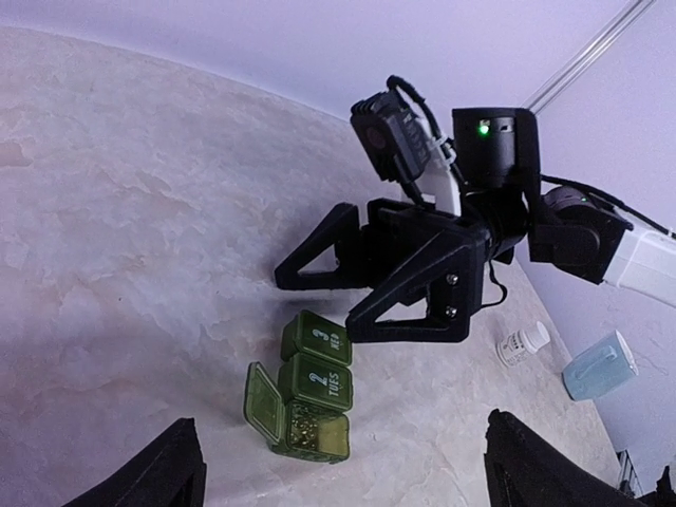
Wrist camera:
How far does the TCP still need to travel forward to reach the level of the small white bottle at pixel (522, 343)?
approx. 23.5 centimeters
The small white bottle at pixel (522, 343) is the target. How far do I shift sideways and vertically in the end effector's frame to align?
20.8 centimeters to the right, 17.2 centimeters down
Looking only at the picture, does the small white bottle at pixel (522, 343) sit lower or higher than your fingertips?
higher
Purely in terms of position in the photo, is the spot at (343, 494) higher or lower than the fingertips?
lower
